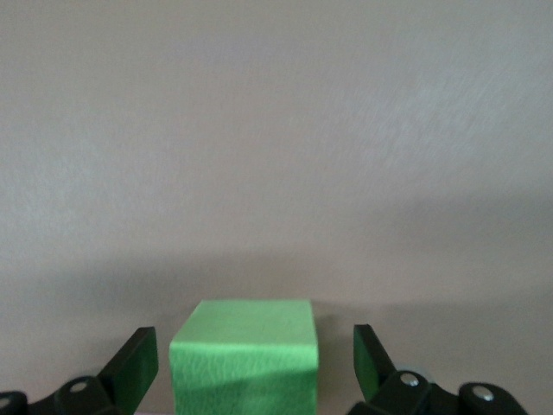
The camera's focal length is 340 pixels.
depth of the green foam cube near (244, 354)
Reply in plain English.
The depth is 12.7 cm.

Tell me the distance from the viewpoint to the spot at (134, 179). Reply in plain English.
That's 18.9 cm.

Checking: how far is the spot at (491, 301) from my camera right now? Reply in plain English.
18.1 cm from the camera.

